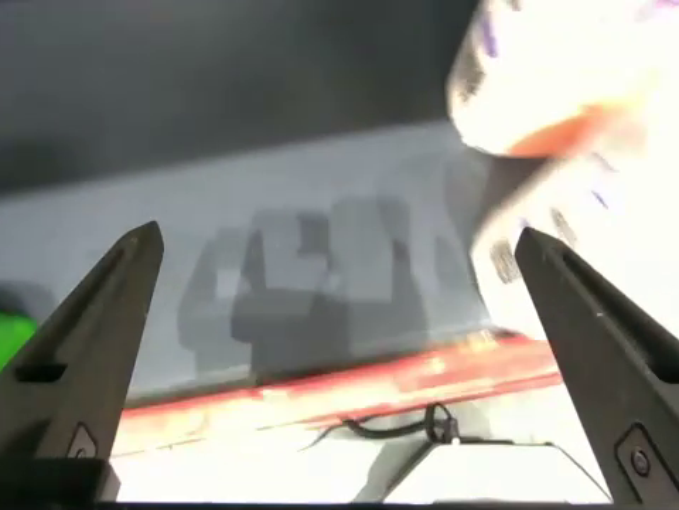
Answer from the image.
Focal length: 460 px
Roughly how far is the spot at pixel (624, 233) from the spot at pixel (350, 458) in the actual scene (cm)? 17.3 cm
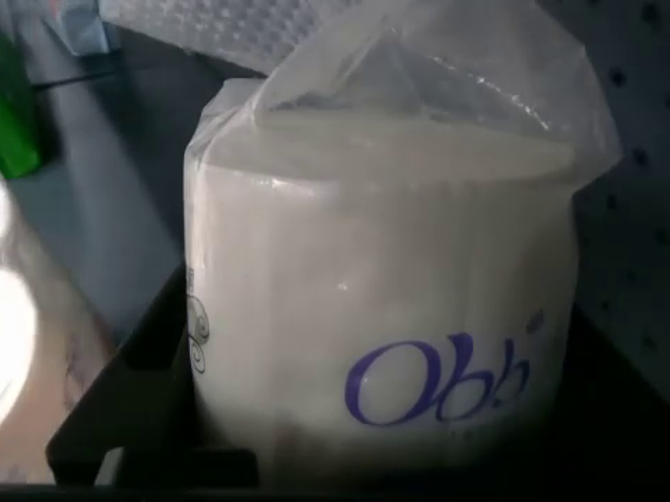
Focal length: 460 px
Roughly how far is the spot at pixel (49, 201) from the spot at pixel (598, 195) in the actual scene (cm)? 46.4 cm
